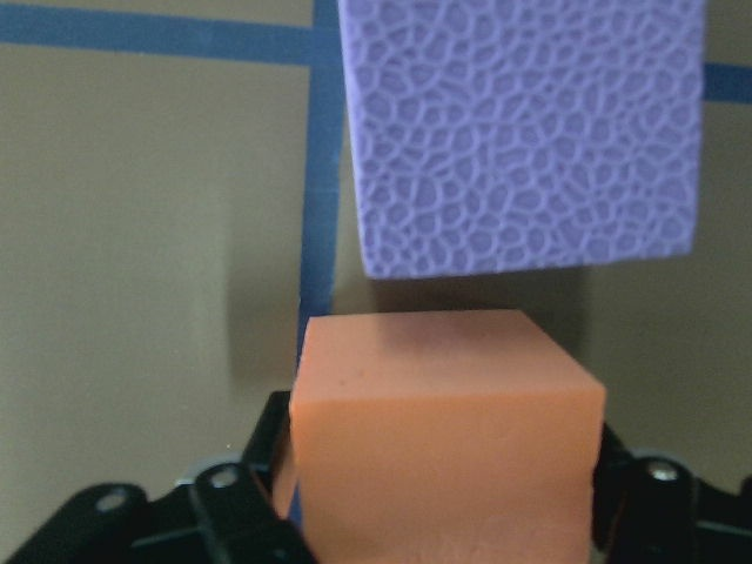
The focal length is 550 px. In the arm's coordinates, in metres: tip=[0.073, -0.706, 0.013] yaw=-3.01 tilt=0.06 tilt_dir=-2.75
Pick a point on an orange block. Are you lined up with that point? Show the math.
Orange block: pixel (445, 424)
Going straight down, the gripper lands at: (425, 413)
Offset right in the picture: about -0.001 m
Offset up in the picture: about 0.018 m (as if seen from straight overhead; perspective puts the point's pixel below the landing spot)
Picture right, in the arm's axes = (cos(yaw), sin(yaw)) = (cos(-3.01), sin(-3.01)) = (-0.991, -0.131)
Picture up, in the arm's axes = (-sin(yaw), cos(yaw)) = (0.131, -0.991)
Move = offset right * picture right + offset up * picture up = -0.001 * (-0.991, -0.131) + 0.018 * (0.131, -0.991) = (0.003, -0.018) m
Goal = tip + move = (0.073, -0.706) + (0.003, -0.018) = (0.076, -0.724) m
Distance to move = sqrt(0.003^2 + (-0.018)^2) = 0.018 m
Lined up (within 0.02 m)? 0.018 < 0.02, so yes
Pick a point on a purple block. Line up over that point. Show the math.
Purple block: pixel (524, 129)
Going straight down, the gripper lands at: (425, 413)
Offset right in the picture: about 0.012 m
Offset up in the picture: about 0.075 m
Picture right, in the arm's axes = (cos(yaw), sin(yaw)) = (cos(-3.01), sin(-3.01)) = (-0.991, -0.131)
Picture up, in the arm's axes = (-sin(yaw), cos(yaw)) = (0.131, -0.991)
Move = offset right * picture right + offset up * picture up = 0.012 * (-0.991, -0.131) + 0.075 * (0.131, -0.991) = (-0.002, -0.076) m
Goal = tip + move = (0.073, -0.706) + (-0.002, -0.076) = (0.071, -0.782) m
Distance to move = sqrt((-0.002)^2 + (-0.076)^2) = 0.076 m
Lined up before the move (within 0.02 m)? 0.076 >= 0.02, so no
